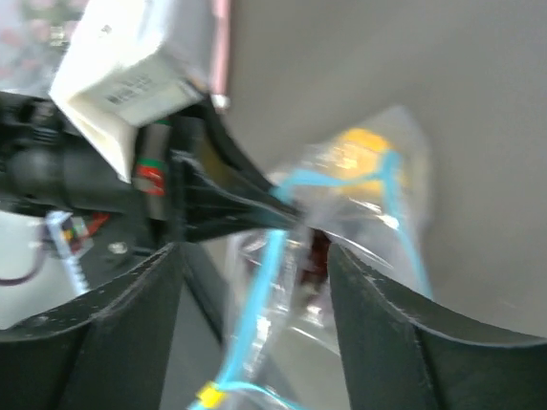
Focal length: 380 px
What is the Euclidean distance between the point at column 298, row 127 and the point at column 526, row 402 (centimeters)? 36.0 centimeters.
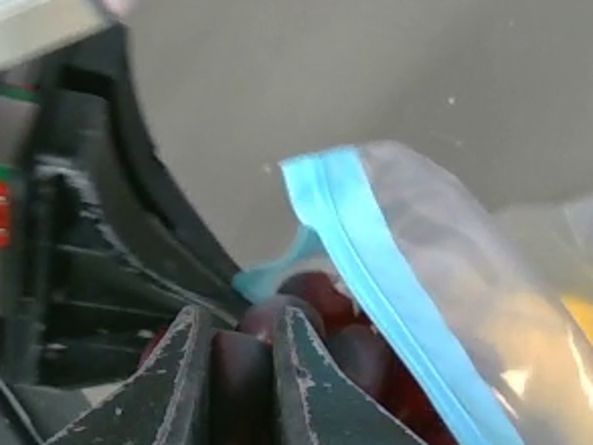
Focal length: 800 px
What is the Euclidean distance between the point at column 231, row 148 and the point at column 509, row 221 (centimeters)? 13.9 centimeters.
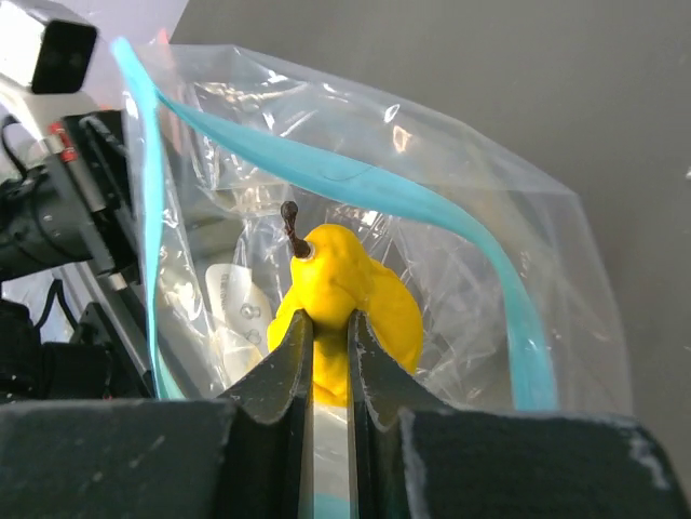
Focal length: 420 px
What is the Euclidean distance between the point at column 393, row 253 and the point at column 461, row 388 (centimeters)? 9.0 centimeters.
